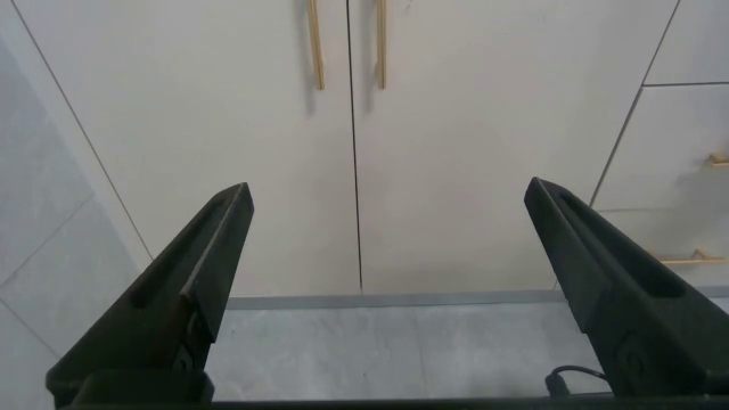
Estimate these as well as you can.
Of the two, the surface at [108, 220] and the surface at [131, 63], which is closest to the camera?

The surface at [131, 63].

depth of the double cabinet doors at [353, 137]

Approximately 569 mm.

distance camera the surface at [295, 202]

Approximately 640 mm.

What's the z-distance of the surface at [37, 344] from the camera?

Approximately 504 mm.

Work out how far the double cabinet doors at [353, 137] is from the surface at [108, 220].

Approximately 464 mm.

How far away from the viewer does the surface at [178, 150] sit?

Approximately 570 mm.

Please estimate how far the surface at [340, 357] lies from the surface at [295, 202].

Approximately 372 mm.

